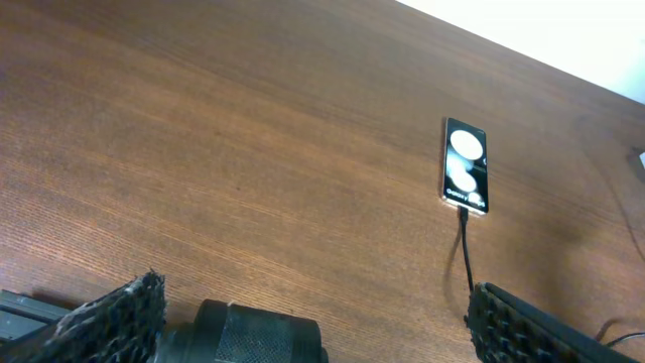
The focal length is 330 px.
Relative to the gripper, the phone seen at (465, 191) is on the right.
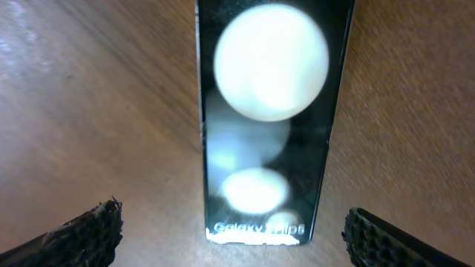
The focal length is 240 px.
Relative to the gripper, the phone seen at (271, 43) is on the right.
